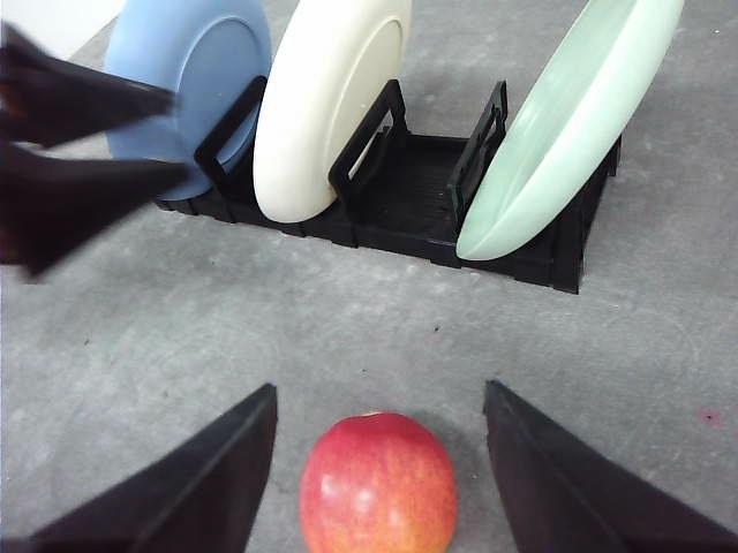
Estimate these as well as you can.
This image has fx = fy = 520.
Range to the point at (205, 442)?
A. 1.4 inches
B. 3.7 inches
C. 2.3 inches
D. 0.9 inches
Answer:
B.
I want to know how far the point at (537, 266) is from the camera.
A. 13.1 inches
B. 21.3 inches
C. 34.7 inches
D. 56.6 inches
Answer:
A.
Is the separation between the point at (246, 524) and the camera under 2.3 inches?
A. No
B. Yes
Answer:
A.
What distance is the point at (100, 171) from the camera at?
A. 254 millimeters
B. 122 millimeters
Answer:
A.
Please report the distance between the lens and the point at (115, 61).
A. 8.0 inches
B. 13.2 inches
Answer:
B.
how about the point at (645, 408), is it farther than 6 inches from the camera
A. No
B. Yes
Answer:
B.
